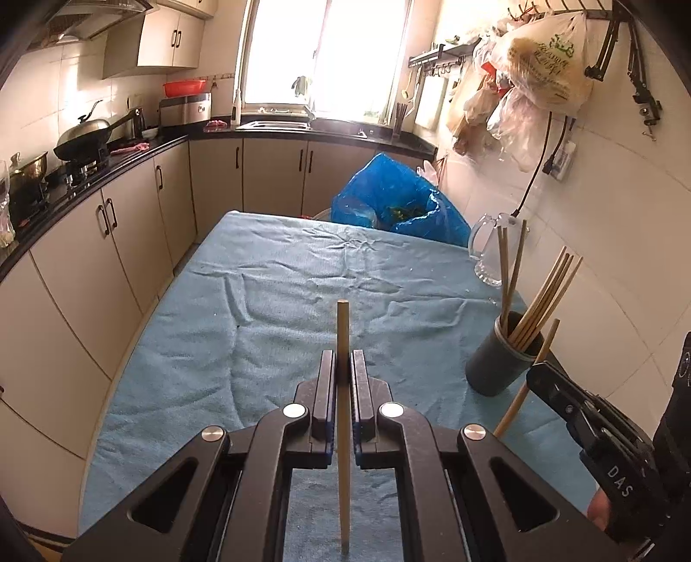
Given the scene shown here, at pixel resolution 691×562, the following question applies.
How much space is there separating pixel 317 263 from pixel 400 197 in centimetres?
50.1

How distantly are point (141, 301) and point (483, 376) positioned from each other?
1.382 metres

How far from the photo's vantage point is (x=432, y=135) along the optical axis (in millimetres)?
1343

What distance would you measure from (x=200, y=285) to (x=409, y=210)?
0.718 m

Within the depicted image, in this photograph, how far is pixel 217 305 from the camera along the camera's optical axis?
1.193 ft

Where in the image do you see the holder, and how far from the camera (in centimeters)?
(496, 363), 28.8 centimeters

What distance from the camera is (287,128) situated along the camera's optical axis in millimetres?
1299

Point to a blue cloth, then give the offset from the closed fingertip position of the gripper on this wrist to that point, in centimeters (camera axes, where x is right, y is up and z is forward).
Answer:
(281, 302), offset (-9.3, 1.5, 26.2)

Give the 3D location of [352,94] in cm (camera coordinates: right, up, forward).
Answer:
(7.0, 143.6, 157.1)

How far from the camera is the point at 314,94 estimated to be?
57.65 inches

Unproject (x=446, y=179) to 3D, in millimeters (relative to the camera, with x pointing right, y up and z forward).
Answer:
(517, 552, 1180)

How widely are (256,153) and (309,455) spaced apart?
5.031 feet

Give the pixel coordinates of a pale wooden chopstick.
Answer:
(343, 324)

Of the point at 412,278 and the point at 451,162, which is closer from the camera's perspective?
the point at 412,278

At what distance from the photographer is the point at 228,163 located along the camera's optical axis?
4.281ft

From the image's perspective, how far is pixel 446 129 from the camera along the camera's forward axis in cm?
114.6

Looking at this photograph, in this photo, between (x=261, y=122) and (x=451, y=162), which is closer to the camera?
(x=451, y=162)

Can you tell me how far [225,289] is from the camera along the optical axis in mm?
391

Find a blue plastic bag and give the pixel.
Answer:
(401, 202)

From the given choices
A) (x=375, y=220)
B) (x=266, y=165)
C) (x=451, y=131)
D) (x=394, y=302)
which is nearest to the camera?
(x=394, y=302)

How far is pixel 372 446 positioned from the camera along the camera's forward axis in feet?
0.225
